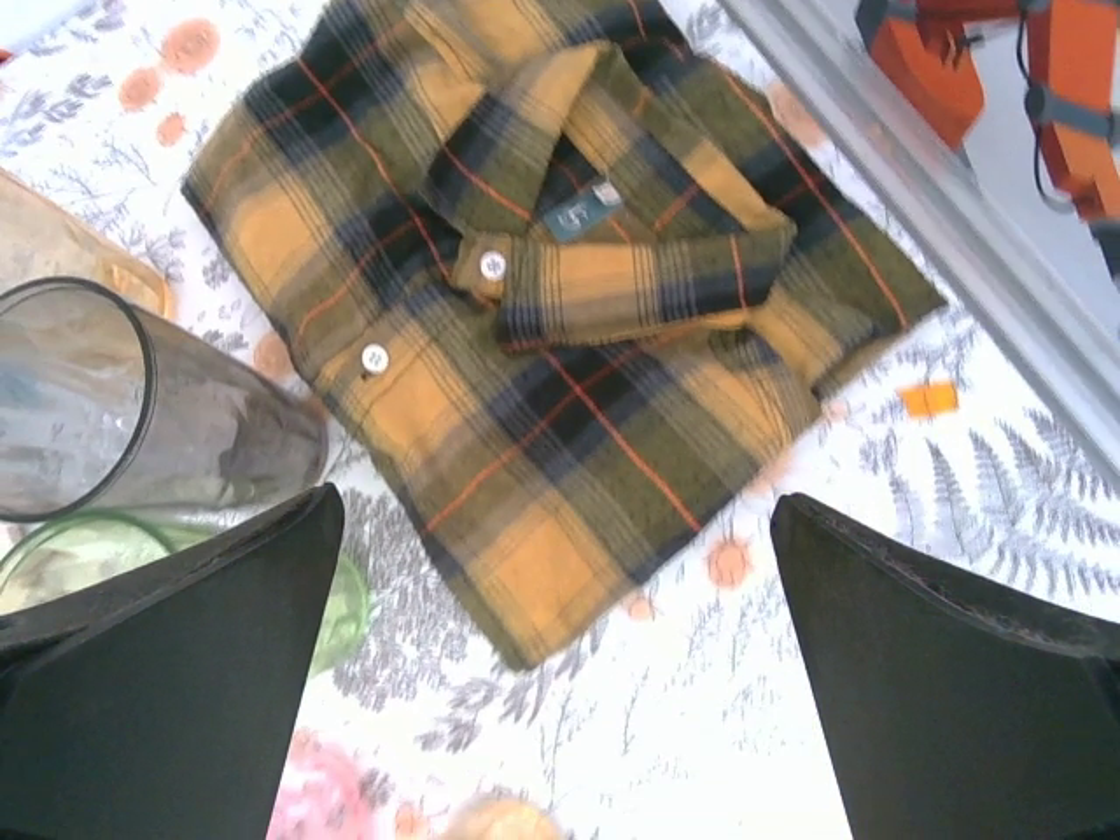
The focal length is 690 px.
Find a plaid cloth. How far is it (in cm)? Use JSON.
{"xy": [569, 401], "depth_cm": 30.2}
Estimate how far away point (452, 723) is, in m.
0.319
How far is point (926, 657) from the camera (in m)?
0.087
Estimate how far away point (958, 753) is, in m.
0.080
